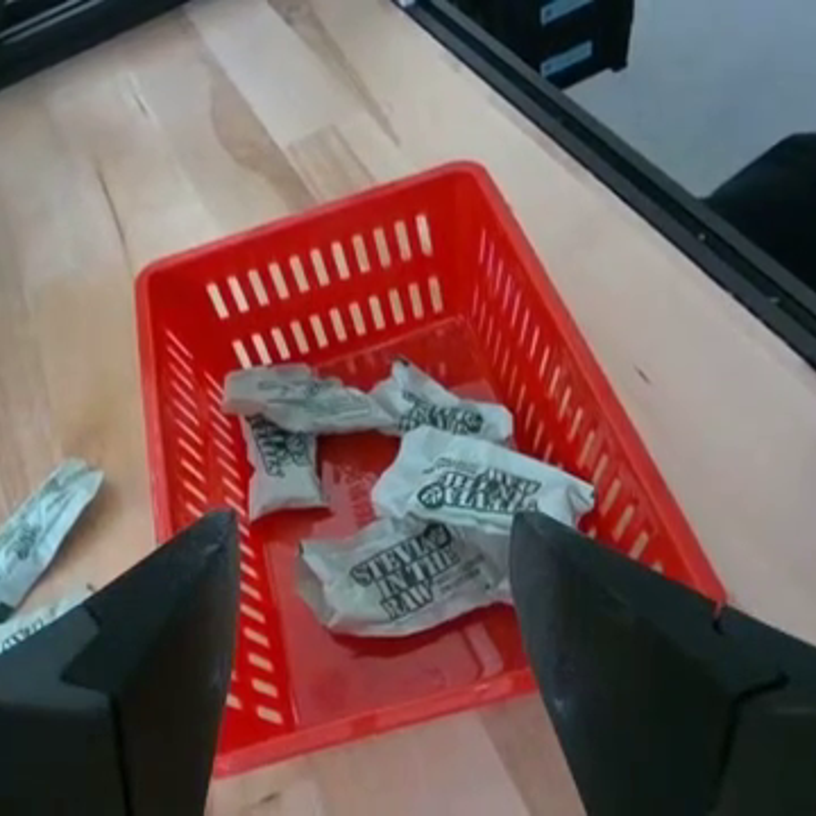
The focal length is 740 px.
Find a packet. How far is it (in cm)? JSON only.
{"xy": [463, 483], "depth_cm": 20.1}
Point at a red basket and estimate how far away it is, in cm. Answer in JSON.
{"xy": [397, 273], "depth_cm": 24.3}
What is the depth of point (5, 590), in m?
0.239
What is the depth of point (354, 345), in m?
0.259
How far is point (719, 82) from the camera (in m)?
1.438
